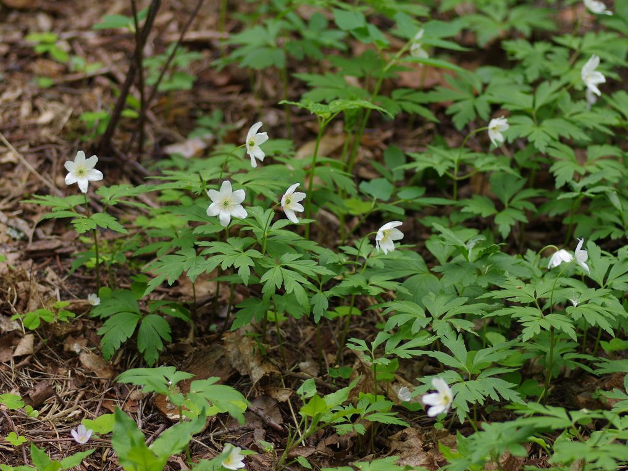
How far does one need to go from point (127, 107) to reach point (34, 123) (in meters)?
0.65

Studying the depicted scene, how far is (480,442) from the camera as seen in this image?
212 centimetres

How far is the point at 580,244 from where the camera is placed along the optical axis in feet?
8.76

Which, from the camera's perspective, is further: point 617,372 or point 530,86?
point 530,86

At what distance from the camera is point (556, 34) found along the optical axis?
522 centimetres

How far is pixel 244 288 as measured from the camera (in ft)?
11.4

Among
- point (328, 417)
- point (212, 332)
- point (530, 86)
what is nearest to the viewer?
point (328, 417)

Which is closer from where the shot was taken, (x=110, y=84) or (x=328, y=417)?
(x=328, y=417)

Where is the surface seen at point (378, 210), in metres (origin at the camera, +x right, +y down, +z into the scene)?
(0.40, -0.15, 4.03)

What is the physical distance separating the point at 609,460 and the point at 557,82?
8.38 ft

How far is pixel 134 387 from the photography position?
117 inches

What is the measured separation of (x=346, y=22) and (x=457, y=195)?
4.47ft

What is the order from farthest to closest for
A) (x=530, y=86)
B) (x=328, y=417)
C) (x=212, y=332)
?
1. (x=530, y=86)
2. (x=212, y=332)
3. (x=328, y=417)

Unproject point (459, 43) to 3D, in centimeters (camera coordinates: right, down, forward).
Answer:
(114, -151, 515)

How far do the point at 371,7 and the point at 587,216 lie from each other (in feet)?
6.28

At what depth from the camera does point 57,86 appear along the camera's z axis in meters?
4.74

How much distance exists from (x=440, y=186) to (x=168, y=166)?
5.67 feet

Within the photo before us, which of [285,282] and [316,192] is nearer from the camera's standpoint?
[285,282]

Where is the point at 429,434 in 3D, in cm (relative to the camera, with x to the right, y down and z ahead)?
(49, 84, 281)

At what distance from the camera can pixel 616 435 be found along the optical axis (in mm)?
2154

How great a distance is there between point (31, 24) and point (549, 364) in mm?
4668

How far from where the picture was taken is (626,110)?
3926 mm

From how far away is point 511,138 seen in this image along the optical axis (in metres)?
3.65
